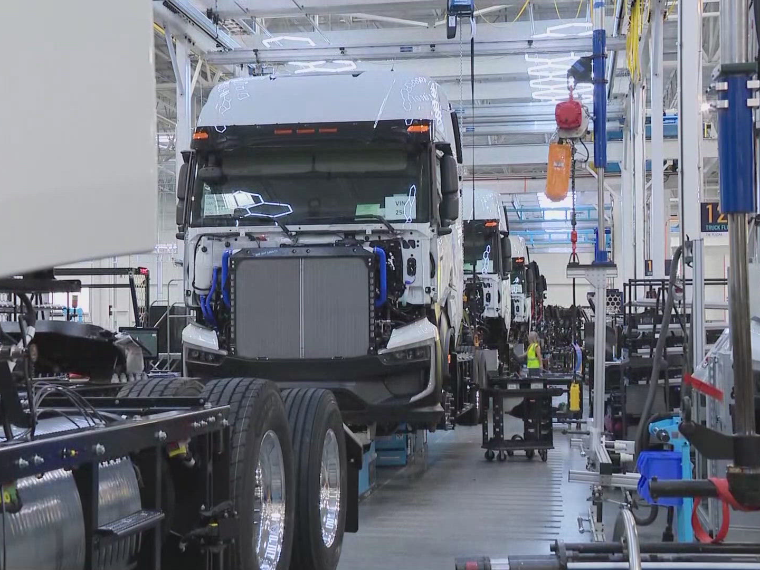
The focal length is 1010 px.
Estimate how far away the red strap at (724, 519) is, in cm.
355.6
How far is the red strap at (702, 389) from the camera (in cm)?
518.9
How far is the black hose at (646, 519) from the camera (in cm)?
587.1
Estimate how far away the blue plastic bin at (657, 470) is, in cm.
577.0
